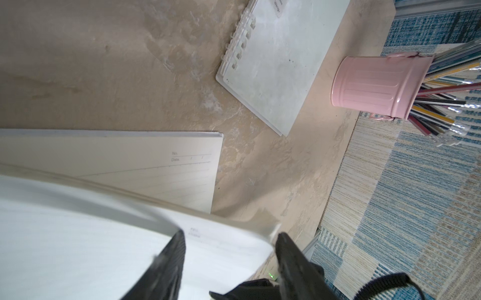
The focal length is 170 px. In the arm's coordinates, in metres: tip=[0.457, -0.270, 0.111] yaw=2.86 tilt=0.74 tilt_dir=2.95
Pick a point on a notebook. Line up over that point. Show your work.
Notebook: pixel (273, 57)
Where the gripper would land: (170, 176)
Gap right in the image ≈ 0.123 m
Gap up in the image ≈ 0.094 m
Image right, in the arm's axes = (cos(yaw), sin(yaw)) = (cos(2.86), sin(2.86)) = (-0.961, 0.278)
Image up, in the arm's axes = (-sin(yaw), cos(yaw)) = (-0.278, -0.961)
Move = gap right · image right + gap up · image up = 0.123 · (-0.961, 0.278) + 0.094 · (-0.278, -0.961) = (-0.144, -0.056) m
New position = tip + move = (0.457, -0.270) + (-0.144, -0.056) = (0.313, -0.326) m
Distance to move = √((-0.144)² + (-0.056)²) = 0.155 m
Lined up to begin with (within 0.02 m)? 0.155 ≥ 0.02, so no
